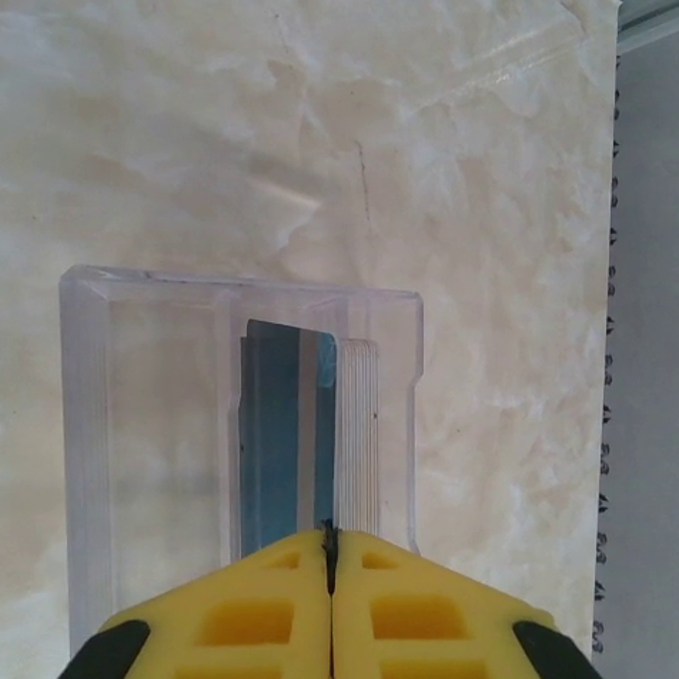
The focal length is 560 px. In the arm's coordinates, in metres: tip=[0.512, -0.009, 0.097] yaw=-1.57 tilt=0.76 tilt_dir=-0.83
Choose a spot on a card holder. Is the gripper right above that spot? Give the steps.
Card holder: pixel (143, 428)
Spot straight below the gripper: (161, 476)
Offset right in the image ≈ -0.005 m
Offset up in the image ≈ 0.015 m
Image right, in the arm's axes = (cos(yaw), sin(yaw)) = (cos(-1.57), sin(-1.57)) = (0.001, -1.000)
Image up, in the arm's axes = (-sin(yaw), cos(yaw)) = (1.000, 0.001)
Move = offset right · image right + offset up · image up = -0.005 · (0.001, -1.000) + 0.015 · (1.000, 0.001) = (0.015, 0.005) m
Goal = tip + move = (0.512, -0.009) + (0.015, 0.005) = (0.527, -0.004) m
Length of the move = √(0.015² + 0.005²) = 0.016 m
Lined up (within 0.02 m)? 0.016 < 0.02, so yes
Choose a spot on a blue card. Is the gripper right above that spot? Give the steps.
Blue card: pixel (281, 428)
Spot straight below the gripper: (161, 476)
Offset right in the image ≈ 0.039 m
Offset up in the image ≈ 0.012 m
Image right, in the arm's axes = (cos(yaw), sin(yaw)) = (cos(-1.57), sin(-1.57)) = (0.001, -1.000)
Image up, in the arm's axes = (-sin(yaw), cos(yaw)) = (1.000, 0.001)
Move = offset right · image right + offset up · image up = 0.039 · (0.001, -1.000) + 0.012 · (1.000, 0.001) = (0.012, -0.039) m
Goal = tip + move = (0.512, -0.009) + (0.012, -0.039) = (0.524, -0.048) m
Length of the move = √(0.012² + (-0.039)²) = 0.041 m
Lined up (within 0.02 m)? 0.041 ≥ 0.02, so no
